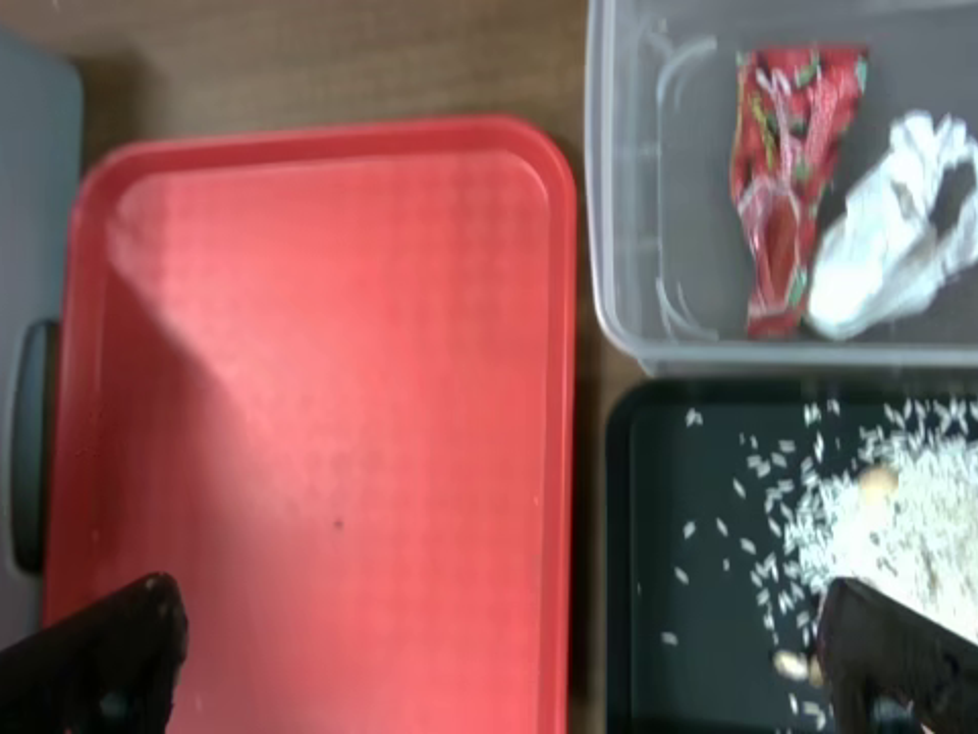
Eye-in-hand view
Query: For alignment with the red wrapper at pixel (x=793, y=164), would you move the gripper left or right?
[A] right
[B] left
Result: A
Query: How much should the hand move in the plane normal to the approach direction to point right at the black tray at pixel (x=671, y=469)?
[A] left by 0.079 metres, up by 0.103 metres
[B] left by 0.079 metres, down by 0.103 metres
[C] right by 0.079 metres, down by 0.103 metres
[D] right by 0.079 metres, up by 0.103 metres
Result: C
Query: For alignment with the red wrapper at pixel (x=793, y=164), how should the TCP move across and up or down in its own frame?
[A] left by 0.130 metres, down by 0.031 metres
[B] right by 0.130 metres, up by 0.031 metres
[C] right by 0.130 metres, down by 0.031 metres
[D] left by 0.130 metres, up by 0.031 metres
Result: B
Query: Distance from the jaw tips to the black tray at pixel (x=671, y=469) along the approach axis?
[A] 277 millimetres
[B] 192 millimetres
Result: B
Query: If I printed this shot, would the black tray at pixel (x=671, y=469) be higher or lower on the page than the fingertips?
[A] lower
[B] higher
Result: B
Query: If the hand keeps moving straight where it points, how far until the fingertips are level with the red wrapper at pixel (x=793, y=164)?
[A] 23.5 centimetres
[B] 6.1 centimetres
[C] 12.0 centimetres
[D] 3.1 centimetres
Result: A
